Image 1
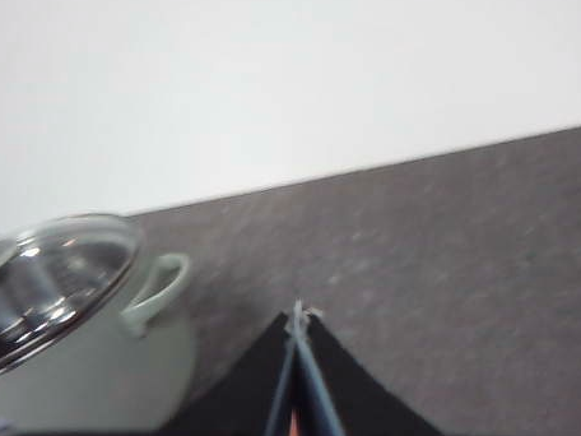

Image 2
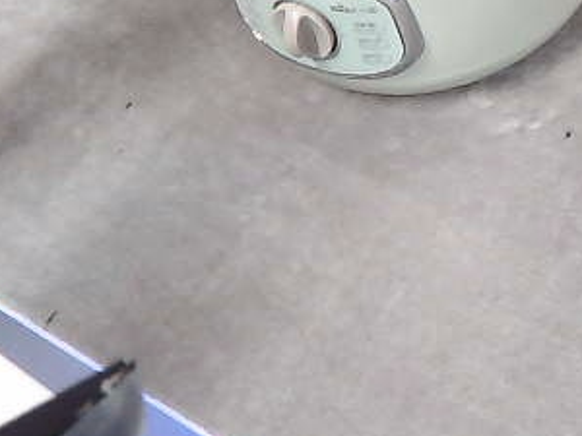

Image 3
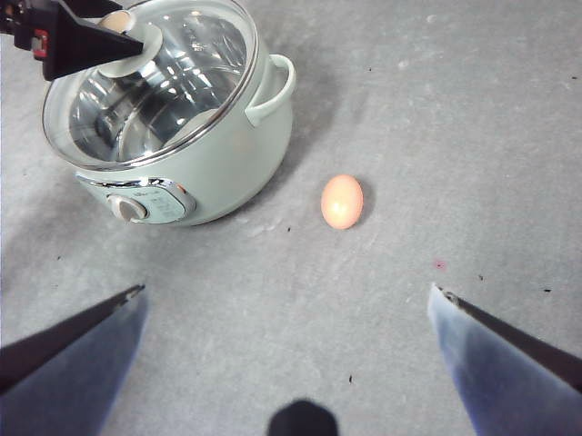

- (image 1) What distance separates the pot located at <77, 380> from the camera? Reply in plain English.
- Along the camera's viewing axis, the pot located at <77, 380> is 37.3 cm out.
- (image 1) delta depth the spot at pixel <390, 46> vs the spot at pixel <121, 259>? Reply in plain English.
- Behind the spot at pixel <121, 259>, at a greater camera distance, sits the spot at pixel <390, 46>, by 21.7 cm.
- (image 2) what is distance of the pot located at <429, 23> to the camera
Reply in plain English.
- Along the camera's viewing axis, the pot located at <429, 23> is 47.0 cm out.
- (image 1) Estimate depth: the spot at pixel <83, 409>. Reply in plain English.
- The camera sees the spot at pixel <83, 409> at a depth of 37.8 cm.
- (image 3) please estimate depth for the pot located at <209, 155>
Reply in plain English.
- Seen from the camera, the pot located at <209, 155> lies at a depth of 37.5 cm.
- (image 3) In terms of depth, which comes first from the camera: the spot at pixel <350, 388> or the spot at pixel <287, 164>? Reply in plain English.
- Of the spot at pixel <287, 164> and the spot at pixel <350, 388>, the one nearer the lens is the spot at pixel <350, 388>.
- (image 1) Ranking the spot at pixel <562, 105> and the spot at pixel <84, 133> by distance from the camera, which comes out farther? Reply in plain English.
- Of the spot at pixel <562, 105> and the spot at pixel <84, 133>, the one sitting further away is the spot at pixel <84, 133>.
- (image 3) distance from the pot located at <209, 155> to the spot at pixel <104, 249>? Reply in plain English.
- From the pot located at <209, 155> to the spot at pixel <104, 249> it is 21.9 cm.
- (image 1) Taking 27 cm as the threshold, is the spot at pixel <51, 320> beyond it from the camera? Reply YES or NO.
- YES
